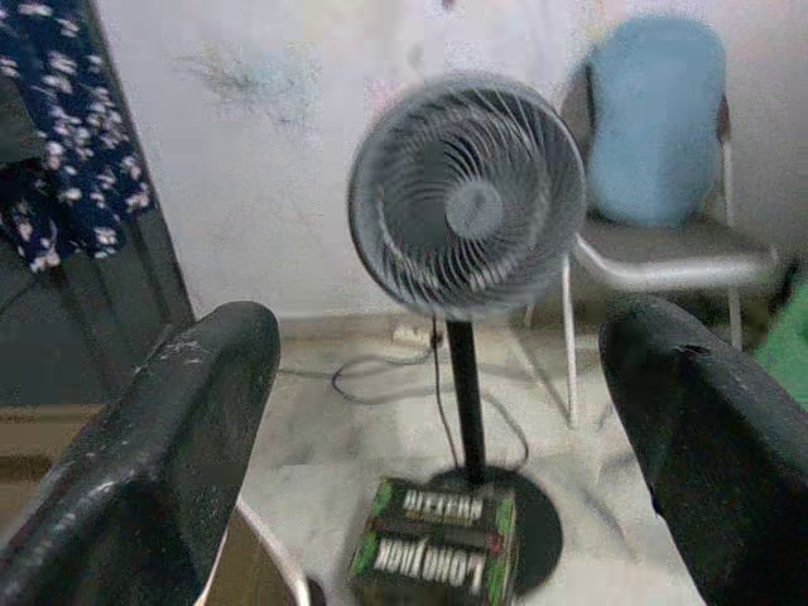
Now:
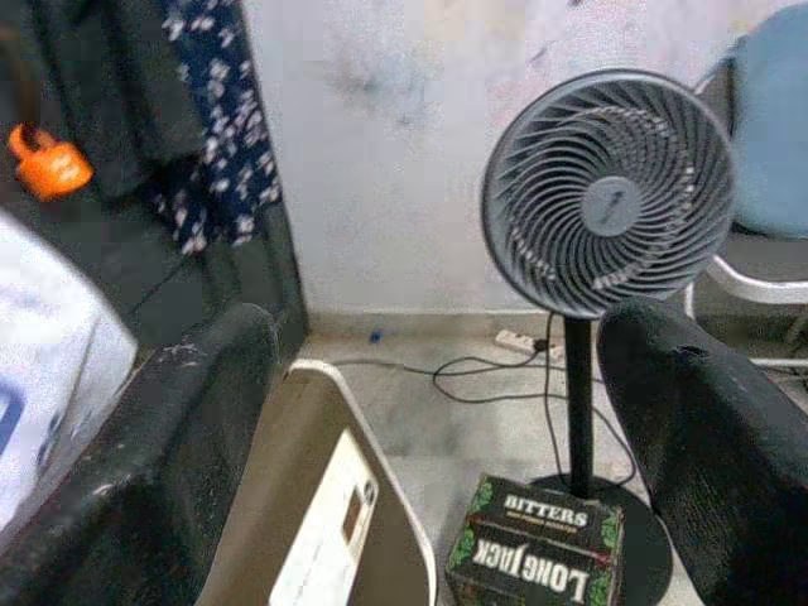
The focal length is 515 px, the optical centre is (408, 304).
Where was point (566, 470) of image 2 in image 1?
[461, 461]
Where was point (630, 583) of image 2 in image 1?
[524, 563]
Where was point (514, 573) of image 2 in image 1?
[414, 574]
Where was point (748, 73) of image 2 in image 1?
[603, 79]
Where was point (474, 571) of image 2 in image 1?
[375, 577]
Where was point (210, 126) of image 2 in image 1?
[51, 127]
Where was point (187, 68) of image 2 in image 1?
[16, 60]
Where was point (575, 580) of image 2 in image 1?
[472, 572]
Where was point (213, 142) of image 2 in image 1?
[59, 144]
